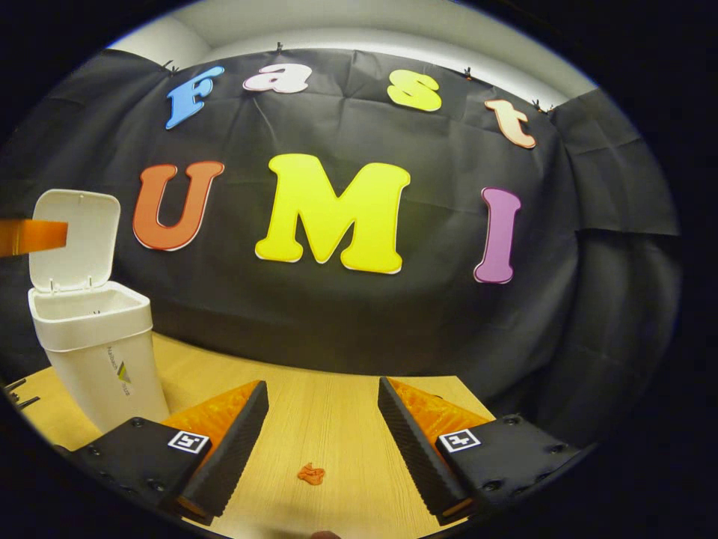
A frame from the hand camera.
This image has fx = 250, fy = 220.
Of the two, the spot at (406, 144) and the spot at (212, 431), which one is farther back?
The spot at (406, 144)
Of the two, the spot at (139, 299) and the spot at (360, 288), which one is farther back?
The spot at (360, 288)
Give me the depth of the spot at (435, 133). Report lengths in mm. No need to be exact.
Approx. 620 millimeters
